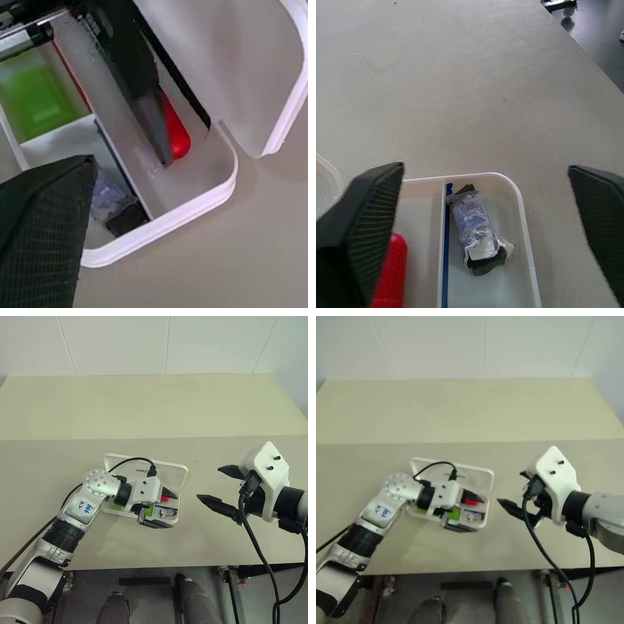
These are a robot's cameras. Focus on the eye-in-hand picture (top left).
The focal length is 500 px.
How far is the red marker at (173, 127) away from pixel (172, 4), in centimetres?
6.2
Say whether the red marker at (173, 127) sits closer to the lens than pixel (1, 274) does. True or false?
False
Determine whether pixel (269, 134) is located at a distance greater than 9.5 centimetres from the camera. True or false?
True
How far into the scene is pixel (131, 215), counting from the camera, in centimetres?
22.8
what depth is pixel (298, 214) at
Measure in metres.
0.236
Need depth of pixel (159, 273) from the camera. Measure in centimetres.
22.8
